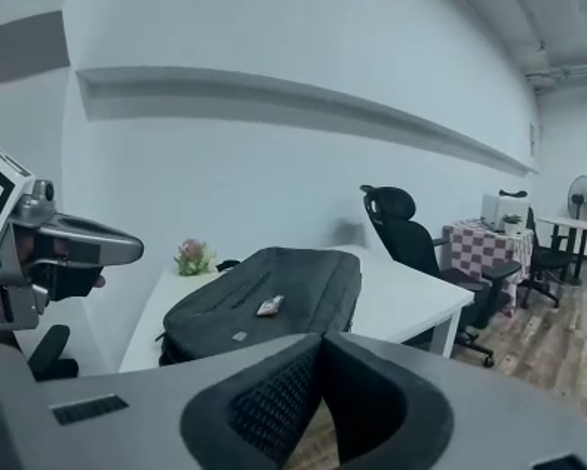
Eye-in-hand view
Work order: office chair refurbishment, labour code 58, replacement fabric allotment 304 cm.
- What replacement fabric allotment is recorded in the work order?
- The recorded replacement fabric allotment is 304 cm.
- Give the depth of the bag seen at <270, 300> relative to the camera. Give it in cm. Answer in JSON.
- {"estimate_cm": 47.0}
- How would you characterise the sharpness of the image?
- Somewhat soft and blurry
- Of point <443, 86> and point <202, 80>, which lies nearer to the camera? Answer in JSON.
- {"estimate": "point <202, 80>"}
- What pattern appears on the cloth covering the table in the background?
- A checkered pattern
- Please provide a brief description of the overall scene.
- The photograph shows an office-like room in which a dark backpack lies on a white table with a small packet on top of it. A plant with pinkish blooms stands near the backpack, and black office chairs, a cloth-covered table and a fan are visible towards the right. Parts of robotic or gripper equipment appear in the foreground and at the left edge.
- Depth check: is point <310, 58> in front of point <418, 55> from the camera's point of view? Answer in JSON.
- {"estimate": true}
